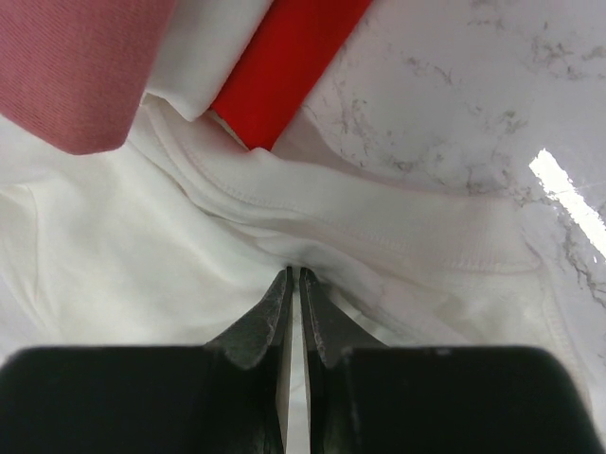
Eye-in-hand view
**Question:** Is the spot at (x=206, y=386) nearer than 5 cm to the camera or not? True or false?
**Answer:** true

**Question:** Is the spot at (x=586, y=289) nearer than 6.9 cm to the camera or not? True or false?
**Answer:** false

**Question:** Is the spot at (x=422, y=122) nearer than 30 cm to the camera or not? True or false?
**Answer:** true

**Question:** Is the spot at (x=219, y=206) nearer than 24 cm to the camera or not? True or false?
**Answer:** true

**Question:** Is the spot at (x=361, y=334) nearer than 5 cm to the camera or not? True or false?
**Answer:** false

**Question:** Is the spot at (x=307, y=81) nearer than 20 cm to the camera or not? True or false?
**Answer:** true

